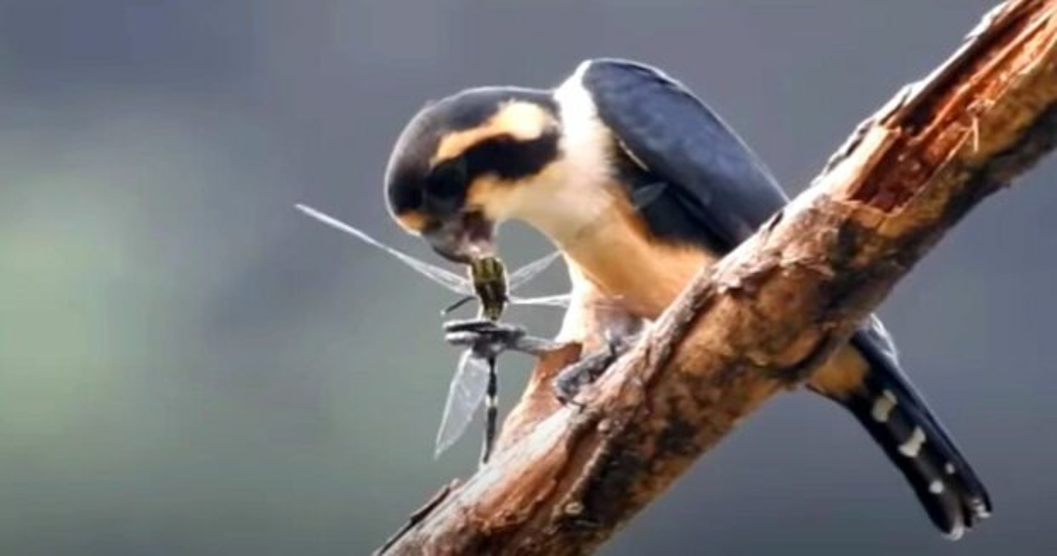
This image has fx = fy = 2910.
What gripper opening do I need for the small bird of prey near (657,239) (cm)?

5.0 cm

is the dragonfly near (490,309) over 4.9 cm wide

yes

what's the real distance the small bird of prey near (657,239) to the dragonfly near (490,309)
(Unit: cm)

3.6 cm

From this vantage point, how far off is the small bird of prey near (657,239) (cm)?

57.2 cm

